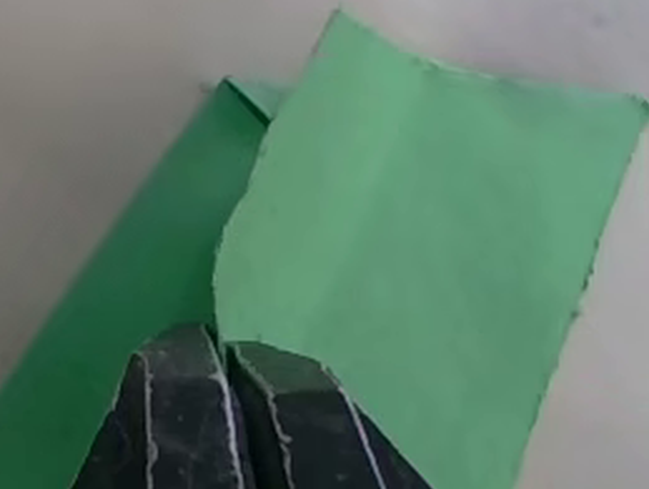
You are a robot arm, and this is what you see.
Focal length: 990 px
Report the depth value at the spot at pixel (550, 239). (Unit: inches) A rough figure will do. Just the number.
6
What's the depth to the spot at pixel (555, 277)? (Unit: inches) A rough figure will do. Just the number.
6
Which sits further from the lens, the spot at pixel (399, 199) or the spot at pixel (3, 174)?
spot at pixel (399, 199)
Where along the depth axis is the spot at pixel (354, 274), counting from the camera? (Unit: inches) A rough figure will do. Just the number.
5
Estimate depth: the spot at pixel (216, 91). (Unit: inches) A rough figure will do. Just the number.
6
Give the depth of the spot at pixel (266, 359) relative to the camera. (Unit: inches) A rough figure will do. Just the number.
3
